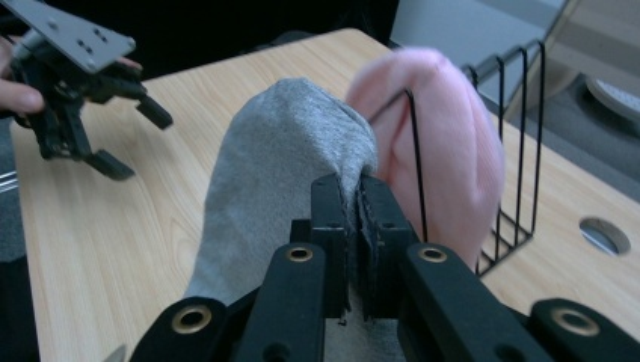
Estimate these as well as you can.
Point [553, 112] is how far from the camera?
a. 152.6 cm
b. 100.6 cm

a.

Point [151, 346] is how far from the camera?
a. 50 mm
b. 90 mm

a.

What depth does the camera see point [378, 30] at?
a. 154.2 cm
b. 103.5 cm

a.

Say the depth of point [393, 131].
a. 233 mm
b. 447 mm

a.

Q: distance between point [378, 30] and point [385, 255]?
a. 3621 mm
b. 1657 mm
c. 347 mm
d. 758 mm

b.

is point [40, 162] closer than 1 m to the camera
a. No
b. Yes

b.

